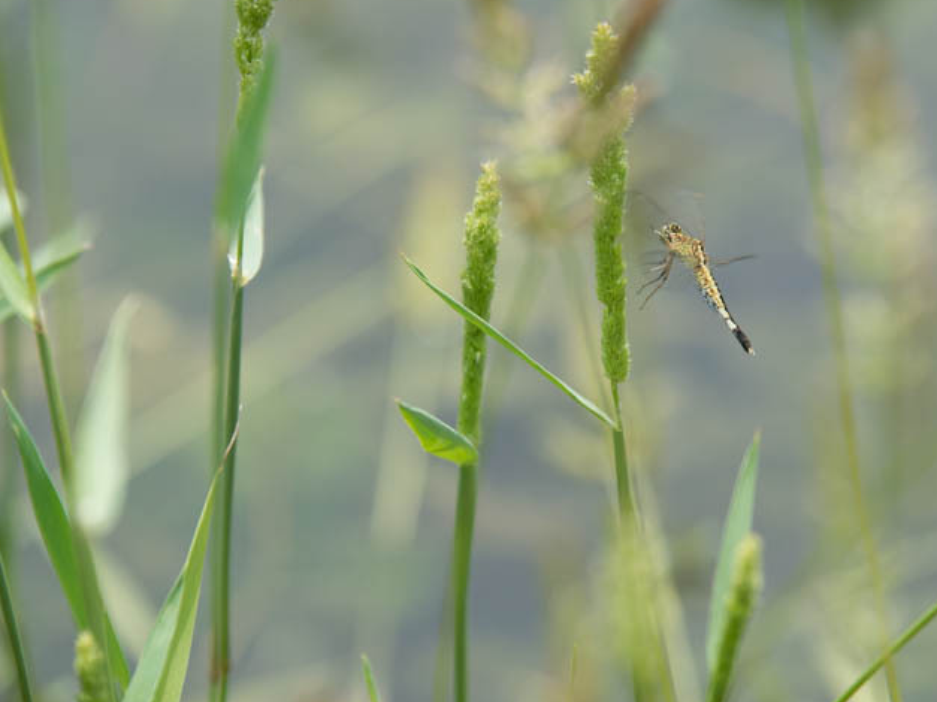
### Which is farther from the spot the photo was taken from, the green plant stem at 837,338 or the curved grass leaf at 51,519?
green plant stem

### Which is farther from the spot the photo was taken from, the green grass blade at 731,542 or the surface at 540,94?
surface at 540,94

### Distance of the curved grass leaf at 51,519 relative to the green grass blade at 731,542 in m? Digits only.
0.129

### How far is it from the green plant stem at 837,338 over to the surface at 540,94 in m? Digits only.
0.161

